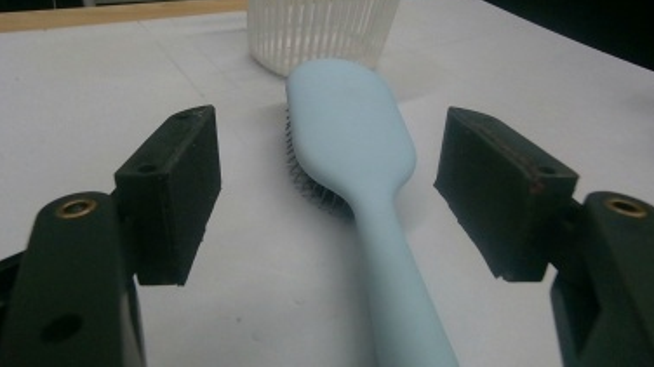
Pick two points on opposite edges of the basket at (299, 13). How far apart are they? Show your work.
True span ≈ 12.2 cm
Endpoints: (247, 13), (393, 13)
Span in the image = 393 - 247 = 146 px
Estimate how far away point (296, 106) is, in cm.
22.4
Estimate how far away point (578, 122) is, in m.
0.344
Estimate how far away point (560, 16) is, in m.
0.666
